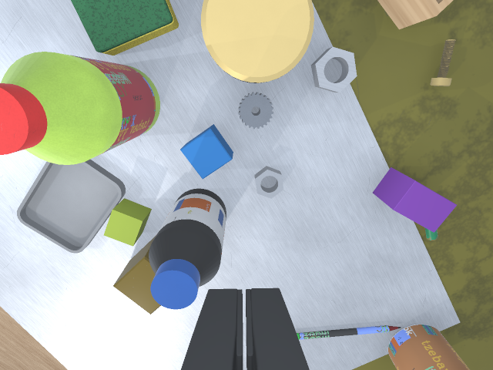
The planar move that aligns the end effector with the bottle located at column 73, row 106 is 87 mm to the left and 63 mm up.
The end effector points straight at the block located at column 207, row 152 after shifting 30 mm to the left and 19 mm up.
Measured sideways from the fingers, the position of the gear is 14 mm to the right.
